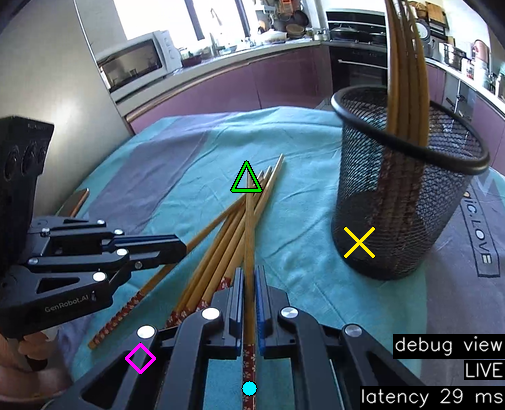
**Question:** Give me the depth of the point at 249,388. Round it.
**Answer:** The camera is 8 cm from the point at 249,388.

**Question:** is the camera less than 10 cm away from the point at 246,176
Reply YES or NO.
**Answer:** NO.

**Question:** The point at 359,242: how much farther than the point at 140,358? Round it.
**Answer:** The point at 359,242 sits 6 cm further back.

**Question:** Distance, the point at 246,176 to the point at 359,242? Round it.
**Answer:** About 12 cm, straight-line.

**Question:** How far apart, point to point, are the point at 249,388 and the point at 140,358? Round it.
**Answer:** My estimate is 7 cm.

